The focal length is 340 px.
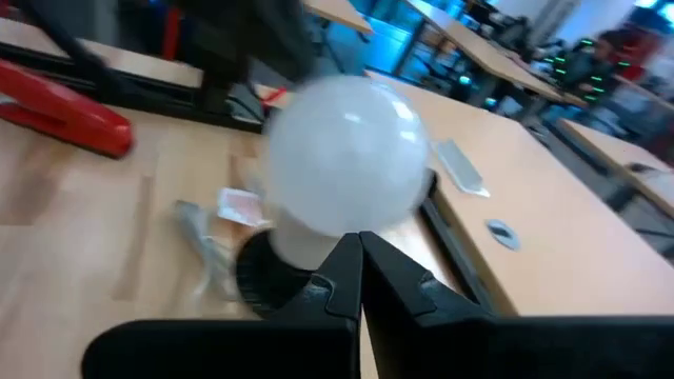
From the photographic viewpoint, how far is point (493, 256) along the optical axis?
61.0cm

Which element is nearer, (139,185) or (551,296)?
(139,185)

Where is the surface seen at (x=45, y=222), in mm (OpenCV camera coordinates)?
(-291, 37, 341)

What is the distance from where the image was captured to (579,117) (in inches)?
137.63

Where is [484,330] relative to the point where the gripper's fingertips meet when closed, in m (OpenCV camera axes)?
(0.007, -0.002, -0.069)

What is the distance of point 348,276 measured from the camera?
0.074 meters

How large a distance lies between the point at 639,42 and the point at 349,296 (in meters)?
4.937

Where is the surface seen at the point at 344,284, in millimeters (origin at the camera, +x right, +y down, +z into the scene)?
(2, 20, 70)

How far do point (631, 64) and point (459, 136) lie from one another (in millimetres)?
4037

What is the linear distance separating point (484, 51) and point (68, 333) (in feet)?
10.362

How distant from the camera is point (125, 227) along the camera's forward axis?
0.371 meters

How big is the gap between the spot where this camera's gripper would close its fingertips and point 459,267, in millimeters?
475

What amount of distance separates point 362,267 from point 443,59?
4.061 m

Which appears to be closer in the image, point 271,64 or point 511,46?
point 271,64

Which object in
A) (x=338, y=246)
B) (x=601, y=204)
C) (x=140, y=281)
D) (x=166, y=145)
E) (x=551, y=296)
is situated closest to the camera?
(x=338, y=246)

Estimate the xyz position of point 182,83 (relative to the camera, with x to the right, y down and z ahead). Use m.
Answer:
(-0.270, -0.180, 0.602)

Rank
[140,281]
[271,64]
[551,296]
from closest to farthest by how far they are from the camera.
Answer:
[271,64] → [140,281] → [551,296]

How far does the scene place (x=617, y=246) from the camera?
87.2 centimetres

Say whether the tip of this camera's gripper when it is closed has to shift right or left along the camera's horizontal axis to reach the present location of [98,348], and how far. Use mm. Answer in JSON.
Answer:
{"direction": "left", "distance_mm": 34}

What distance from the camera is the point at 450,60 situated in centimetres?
369.8

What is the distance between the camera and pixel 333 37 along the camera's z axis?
11.428 feet

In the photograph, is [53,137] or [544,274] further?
[544,274]

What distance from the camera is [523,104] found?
323.0 centimetres

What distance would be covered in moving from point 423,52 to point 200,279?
3877 mm

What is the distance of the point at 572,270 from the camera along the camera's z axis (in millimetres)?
688

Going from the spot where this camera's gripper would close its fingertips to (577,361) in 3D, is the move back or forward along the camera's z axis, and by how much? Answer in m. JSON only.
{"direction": "back", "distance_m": 0.073}

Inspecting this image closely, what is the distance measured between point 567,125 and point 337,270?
1912 mm
